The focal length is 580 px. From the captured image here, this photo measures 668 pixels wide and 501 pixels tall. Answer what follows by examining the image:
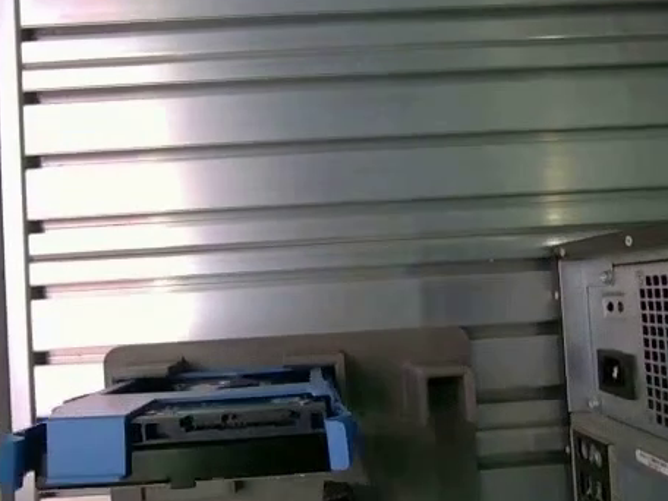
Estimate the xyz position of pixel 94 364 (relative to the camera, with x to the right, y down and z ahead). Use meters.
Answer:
(-0.145, 0.068, 0.342)

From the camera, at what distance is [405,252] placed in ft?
1.172

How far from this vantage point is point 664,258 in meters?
0.274

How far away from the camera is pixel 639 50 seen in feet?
1.235

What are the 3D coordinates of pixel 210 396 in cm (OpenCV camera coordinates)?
(-4.9, 5.8, 22.7)

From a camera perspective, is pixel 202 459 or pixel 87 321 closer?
pixel 202 459

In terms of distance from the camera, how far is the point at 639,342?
29.4cm

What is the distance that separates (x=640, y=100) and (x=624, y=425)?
0.204m

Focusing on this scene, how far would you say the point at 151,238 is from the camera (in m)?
0.350

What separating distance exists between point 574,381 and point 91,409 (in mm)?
271

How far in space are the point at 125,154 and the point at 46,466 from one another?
0.214m

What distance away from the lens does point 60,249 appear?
347mm

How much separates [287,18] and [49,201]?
0.185 metres

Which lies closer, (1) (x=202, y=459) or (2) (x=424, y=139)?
(1) (x=202, y=459)

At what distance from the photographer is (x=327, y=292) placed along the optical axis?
0.352 meters

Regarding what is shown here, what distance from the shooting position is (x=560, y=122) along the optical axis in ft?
1.211

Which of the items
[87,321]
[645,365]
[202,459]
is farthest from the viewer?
[87,321]

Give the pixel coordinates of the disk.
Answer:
[192,425]
